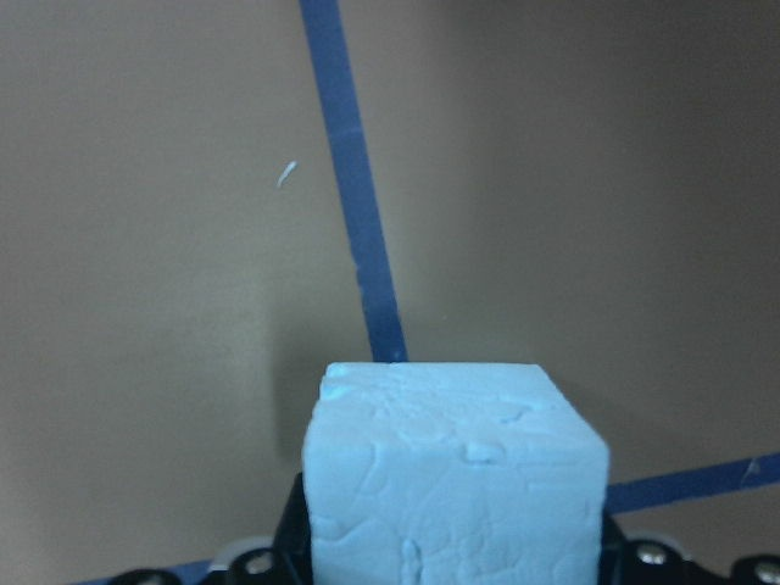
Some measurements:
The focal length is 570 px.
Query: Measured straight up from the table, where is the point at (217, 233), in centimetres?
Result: About 0.0cm.
